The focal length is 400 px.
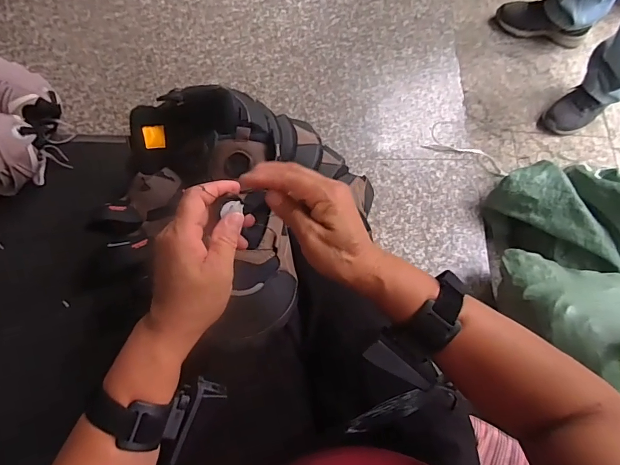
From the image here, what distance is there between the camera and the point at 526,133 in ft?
3.98

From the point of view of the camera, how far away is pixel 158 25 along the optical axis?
120.4 centimetres

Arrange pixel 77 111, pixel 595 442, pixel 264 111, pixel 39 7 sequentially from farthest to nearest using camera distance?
pixel 39 7 > pixel 77 111 > pixel 264 111 > pixel 595 442

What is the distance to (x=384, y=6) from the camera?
126.4cm

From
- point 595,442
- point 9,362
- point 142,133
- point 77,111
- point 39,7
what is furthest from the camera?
point 39,7

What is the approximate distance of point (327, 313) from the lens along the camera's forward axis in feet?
1.58

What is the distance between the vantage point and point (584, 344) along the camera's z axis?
27.17 inches

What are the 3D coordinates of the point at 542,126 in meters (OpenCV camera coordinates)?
(0.673, -0.300, 1.214)

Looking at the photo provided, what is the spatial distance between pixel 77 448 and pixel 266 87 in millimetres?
1028

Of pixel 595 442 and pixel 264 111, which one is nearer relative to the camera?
pixel 595 442

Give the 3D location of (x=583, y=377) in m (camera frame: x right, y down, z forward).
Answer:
(0.208, 0.111, 0.303)

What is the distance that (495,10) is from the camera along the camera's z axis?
4.495 feet

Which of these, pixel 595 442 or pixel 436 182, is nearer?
pixel 595 442

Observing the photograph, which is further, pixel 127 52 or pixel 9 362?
pixel 127 52

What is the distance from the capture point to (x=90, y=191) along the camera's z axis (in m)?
1.01

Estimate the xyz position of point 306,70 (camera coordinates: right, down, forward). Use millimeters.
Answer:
(-12, -444, 1166)

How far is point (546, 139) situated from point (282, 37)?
2.672 ft

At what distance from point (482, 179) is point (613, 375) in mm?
604

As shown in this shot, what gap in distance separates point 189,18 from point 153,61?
0.597 ft

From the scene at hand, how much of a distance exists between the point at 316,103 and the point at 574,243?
711 mm

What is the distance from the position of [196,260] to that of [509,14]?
1413 millimetres

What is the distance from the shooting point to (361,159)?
1.06 meters

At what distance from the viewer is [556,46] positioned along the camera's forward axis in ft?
4.50
